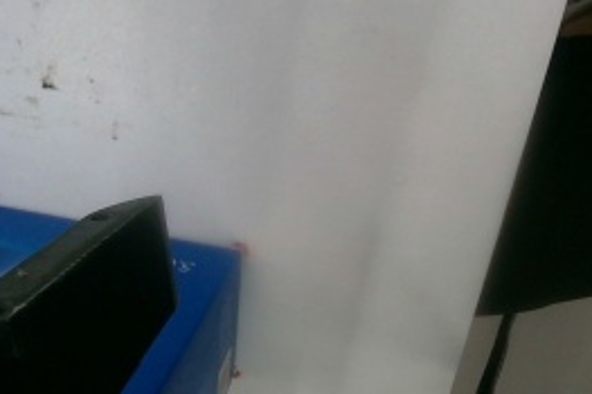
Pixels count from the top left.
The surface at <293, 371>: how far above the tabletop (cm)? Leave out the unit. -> 0.0
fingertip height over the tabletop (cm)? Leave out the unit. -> 15.4
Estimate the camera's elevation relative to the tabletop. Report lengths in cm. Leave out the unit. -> 25.8
